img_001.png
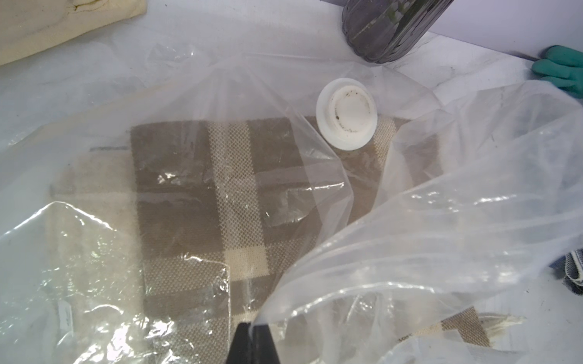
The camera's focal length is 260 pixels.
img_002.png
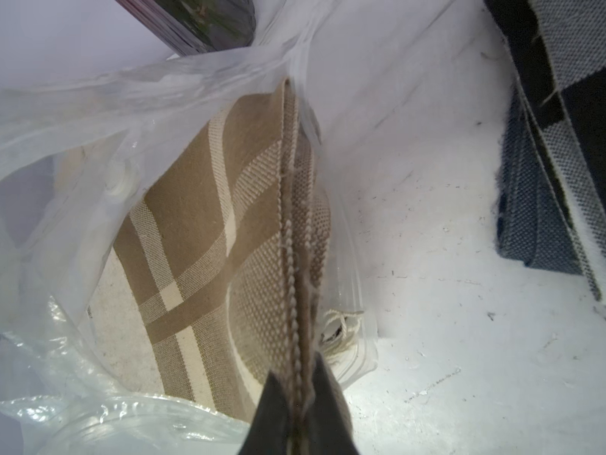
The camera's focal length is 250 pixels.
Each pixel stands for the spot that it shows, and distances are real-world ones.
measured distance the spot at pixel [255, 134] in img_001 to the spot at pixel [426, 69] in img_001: 0.285 m
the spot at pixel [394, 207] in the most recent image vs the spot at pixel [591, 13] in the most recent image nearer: The spot at pixel [591, 13] in the most recent image
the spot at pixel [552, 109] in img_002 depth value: 0.156 m
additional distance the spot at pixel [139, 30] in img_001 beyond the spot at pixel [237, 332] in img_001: 0.179 m
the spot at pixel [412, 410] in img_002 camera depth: 0.225 m
